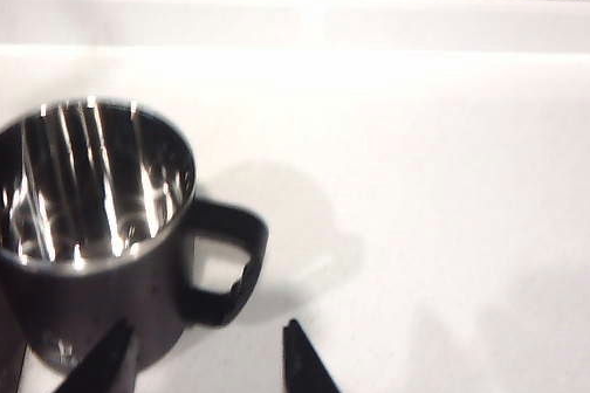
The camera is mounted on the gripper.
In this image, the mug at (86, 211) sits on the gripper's left.
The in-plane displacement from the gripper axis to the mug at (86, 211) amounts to 8 centimetres left and 8 centimetres down.
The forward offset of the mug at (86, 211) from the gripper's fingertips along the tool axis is 13 centimetres.
